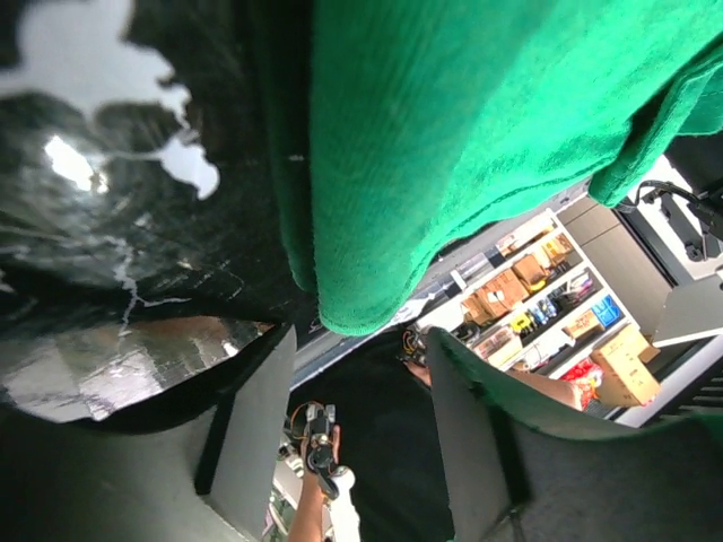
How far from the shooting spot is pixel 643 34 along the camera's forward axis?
0.078 m

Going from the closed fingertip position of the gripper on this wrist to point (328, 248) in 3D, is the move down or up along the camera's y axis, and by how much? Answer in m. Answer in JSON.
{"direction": "up", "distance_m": 0.023}

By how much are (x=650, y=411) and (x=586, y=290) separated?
1223mm

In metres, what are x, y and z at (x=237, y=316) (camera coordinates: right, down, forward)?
(-0.030, 0.010, 0.107)

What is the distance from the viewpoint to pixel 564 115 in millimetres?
99

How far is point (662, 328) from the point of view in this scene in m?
1.094

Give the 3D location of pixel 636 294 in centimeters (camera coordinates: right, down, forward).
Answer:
(226.0, 15.7, 360.8)

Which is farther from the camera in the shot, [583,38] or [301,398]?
[301,398]

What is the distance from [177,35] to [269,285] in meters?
0.072

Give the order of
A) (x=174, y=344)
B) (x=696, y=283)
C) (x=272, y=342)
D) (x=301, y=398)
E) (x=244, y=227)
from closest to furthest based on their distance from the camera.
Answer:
(x=244, y=227) < (x=174, y=344) < (x=272, y=342) < (x=301, y=398) < (x=696, y=283)

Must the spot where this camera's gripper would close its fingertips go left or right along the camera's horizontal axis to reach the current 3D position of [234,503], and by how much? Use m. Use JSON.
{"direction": "left", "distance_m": 0.022}

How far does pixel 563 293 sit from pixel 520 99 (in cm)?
394.8

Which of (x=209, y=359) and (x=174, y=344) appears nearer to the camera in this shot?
(x=174, y=344)

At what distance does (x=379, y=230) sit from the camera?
0.062 m

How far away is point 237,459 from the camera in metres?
0.084

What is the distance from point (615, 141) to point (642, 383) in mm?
4253

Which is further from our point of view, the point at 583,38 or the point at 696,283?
the point at 696,283

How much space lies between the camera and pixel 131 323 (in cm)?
7.0

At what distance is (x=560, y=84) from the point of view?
0.078 meters

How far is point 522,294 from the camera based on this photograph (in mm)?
3672

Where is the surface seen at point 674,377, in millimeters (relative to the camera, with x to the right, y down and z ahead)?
(2704, 890, 3776)

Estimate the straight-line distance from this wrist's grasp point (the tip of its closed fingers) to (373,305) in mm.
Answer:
46

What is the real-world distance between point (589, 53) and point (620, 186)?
0.102m

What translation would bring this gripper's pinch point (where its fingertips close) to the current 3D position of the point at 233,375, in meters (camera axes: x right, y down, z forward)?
(-0.026, 0.002, -0.055)

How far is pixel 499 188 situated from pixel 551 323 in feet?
12.706

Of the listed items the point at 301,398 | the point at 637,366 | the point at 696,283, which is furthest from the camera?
the point at 637,366

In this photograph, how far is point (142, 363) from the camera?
0.093 meters
